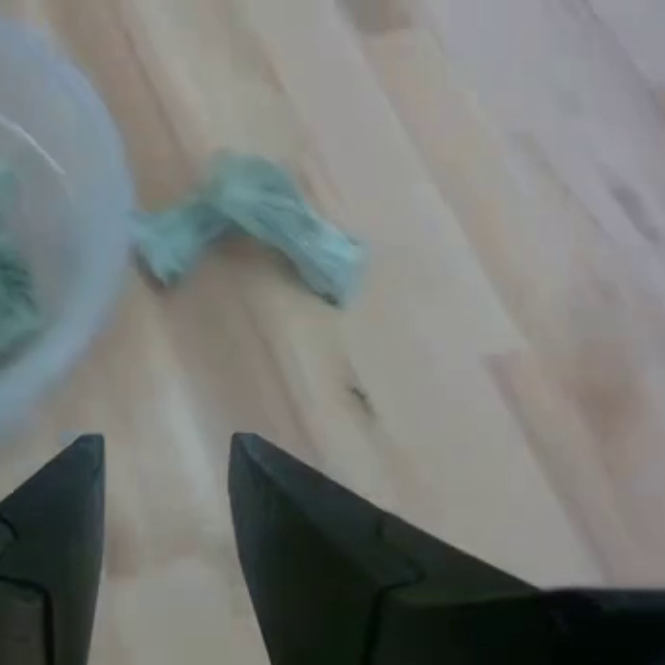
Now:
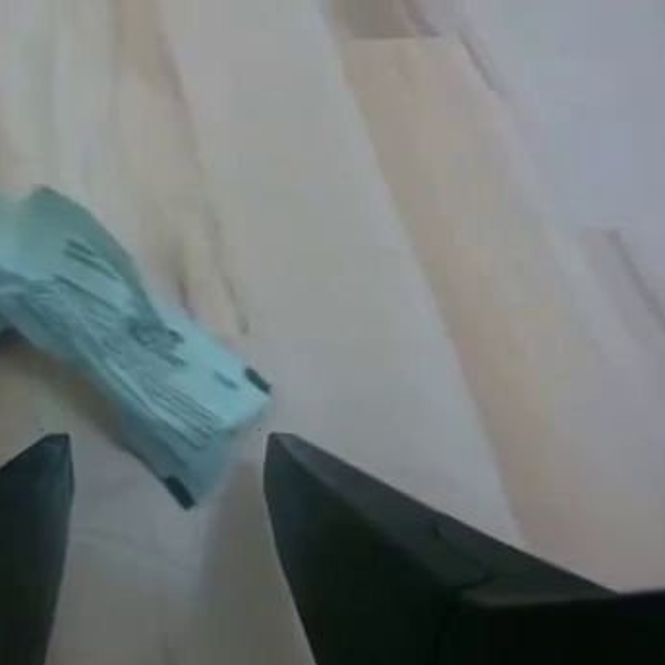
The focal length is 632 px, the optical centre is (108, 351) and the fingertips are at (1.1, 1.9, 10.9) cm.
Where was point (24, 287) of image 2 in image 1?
[249, 207]
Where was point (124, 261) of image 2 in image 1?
[291, 188]
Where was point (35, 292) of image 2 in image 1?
[257, 206]
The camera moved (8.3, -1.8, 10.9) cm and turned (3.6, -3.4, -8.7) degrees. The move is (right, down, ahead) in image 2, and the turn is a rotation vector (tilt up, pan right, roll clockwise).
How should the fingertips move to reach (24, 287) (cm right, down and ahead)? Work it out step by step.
In image 1: (249, 207)
Lens distortion: small
Corrected for the turn = (249, 207) rotated by (-3.6, 3.4, 8.7) degrees = (304, 272)
Parallax in x = 304 − 24 = 280 px
Pixels from centre = 304 − 108 = 196 px
Depth = (focal length × move right − pixels from centre × move ahead) ÷ parallax = (632 × 8.3 − 196 × 10.9) ÷ 280 = (5245.6 − 2136.4) ÷ 280 = 3109.2 ÷ 280 = 11.1 cm
Right of the camera = (x − centre x) × depth ÷ focal length = (24 − 108) × 11.1 ÷ 632 = -1.5 cm
Down from the camera = (y − centre y) × depth ÷ focal length = (287 − 351) × 11.1 ÷ 632 = -1.1 cm
From the fingertips = (right, down, depth) − fingertips = (-1.5, -1.1, 11.1) − (1.1, 1.9, 10.9) = (-2.6, -3.0, 0.2) cm
Between the fingers? no
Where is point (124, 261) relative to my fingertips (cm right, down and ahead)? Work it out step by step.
In image 1: (291, 188)
Lens distortion: small
Corrected for the turn = (291, 188) rotated by (-3.6, 3.4, 8.7) degrees = (350, 259)
Parallax in x = 350 − 124 = 226 px
Pixels from centre = 350 − 108 = 242 px
Depth = (focal length × move right − pixels from centre × move ahead) ÷ parallax = (632 × 8.3 − 242 × 10.9) ÷ 226 = (5245.6 − 2637.8) ÷ 226 = 2607.8 ÷ 226 = 11.5 cm
Right of the camera = (x − centre x) × depth ÷ focal length = (124 − 108) × 11.5 ÷ 632 = 0.3 cm
Down from the camera = (y − centre y) × depth ÷ focal length = (261 − 351) × 11.5 ÷ 632 = -1.6 cm
From the fingertips = (right, down, depth) − fingertips = (0.3, -1.6, 11.5) − (1.1, 1.9, 10.9) = (-0.8, -3.5, 0.6) cm
Between the fingers? no
